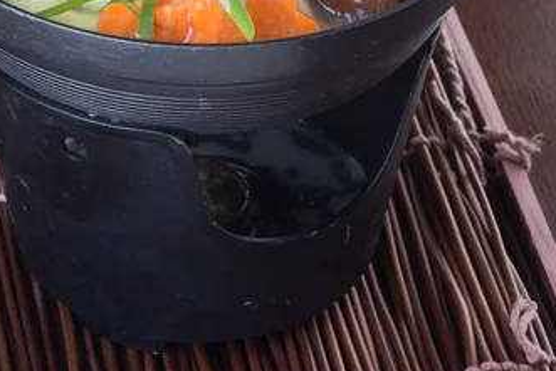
Q: Estimate the distance from the camera to the black pot base. Give it in centimetres. Just the number.
A: 61
